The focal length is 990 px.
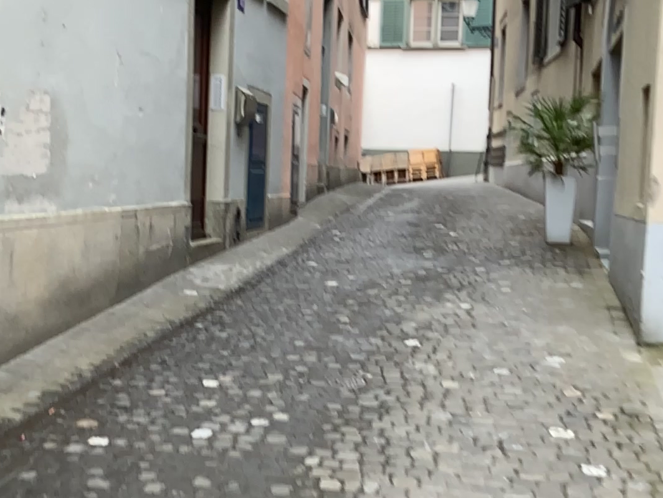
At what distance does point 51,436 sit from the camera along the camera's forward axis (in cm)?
400

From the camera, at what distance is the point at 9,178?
4.88 metres

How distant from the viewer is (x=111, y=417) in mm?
4253

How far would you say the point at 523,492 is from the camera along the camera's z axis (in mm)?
3618

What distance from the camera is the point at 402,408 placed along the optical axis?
4485 millimetres

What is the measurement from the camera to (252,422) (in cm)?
426

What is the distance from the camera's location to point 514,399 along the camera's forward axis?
4674 mm
